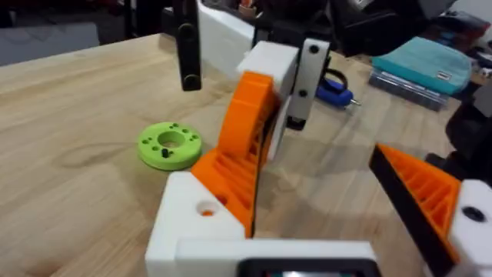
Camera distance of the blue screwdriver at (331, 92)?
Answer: 60.4 cm
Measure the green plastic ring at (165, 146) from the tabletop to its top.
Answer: 2.7 cm
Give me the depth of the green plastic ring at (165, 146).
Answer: 40.9 cm
